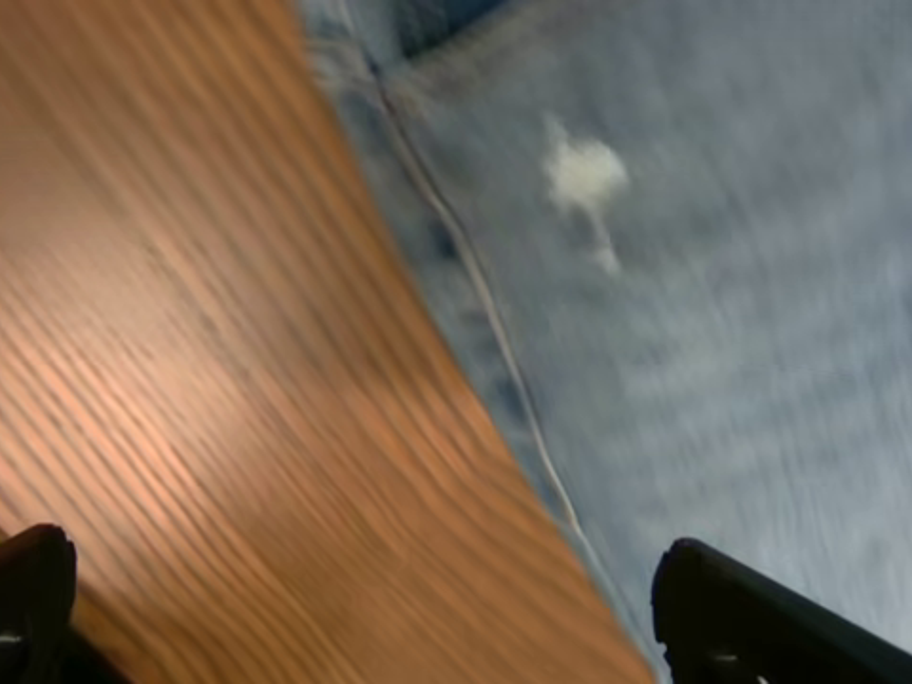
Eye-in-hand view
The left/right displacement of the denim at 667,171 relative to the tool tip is 8.2 cm right.
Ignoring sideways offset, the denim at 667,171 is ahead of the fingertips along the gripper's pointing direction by 9.9 cm.
